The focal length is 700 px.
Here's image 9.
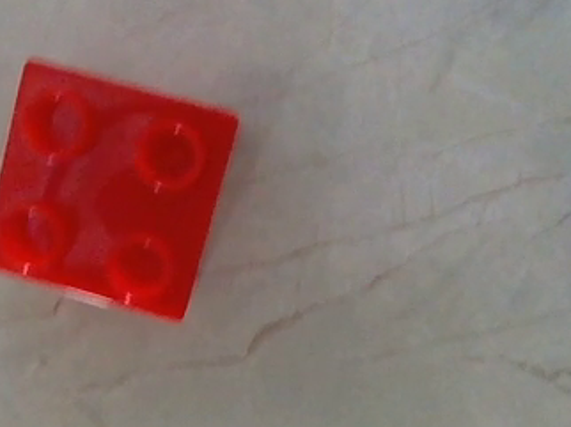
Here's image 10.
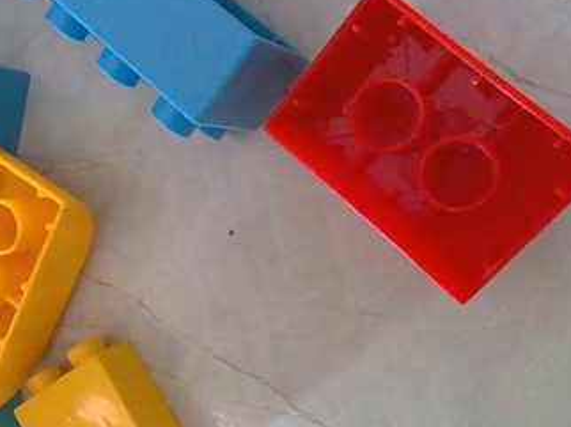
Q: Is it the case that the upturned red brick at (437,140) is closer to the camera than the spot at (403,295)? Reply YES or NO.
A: YES.
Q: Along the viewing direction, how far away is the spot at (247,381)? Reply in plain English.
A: The spot at (247,381) sits 161 mm from the camera.
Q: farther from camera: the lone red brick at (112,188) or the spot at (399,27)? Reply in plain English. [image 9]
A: Looking at the lone red brick at (112,188) and the spot at (399,27), the one further back is the spot at (399,27).
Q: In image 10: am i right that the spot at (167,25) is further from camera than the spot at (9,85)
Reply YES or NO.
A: NO.
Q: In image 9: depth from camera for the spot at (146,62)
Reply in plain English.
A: The depth of the spot at (146,62) is 114 mm.
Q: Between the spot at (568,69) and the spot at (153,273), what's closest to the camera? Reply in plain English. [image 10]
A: Between the spot at (568,69) and the spot at (153,273), the one more in the foreground is the spot at (568,69).
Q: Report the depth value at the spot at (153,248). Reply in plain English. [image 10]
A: The z-distance from the camera to the spot at (153,248) is 166 mm.
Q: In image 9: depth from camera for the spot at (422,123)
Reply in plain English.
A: From the lens, the spot at (422,123) is about 118 mm away.
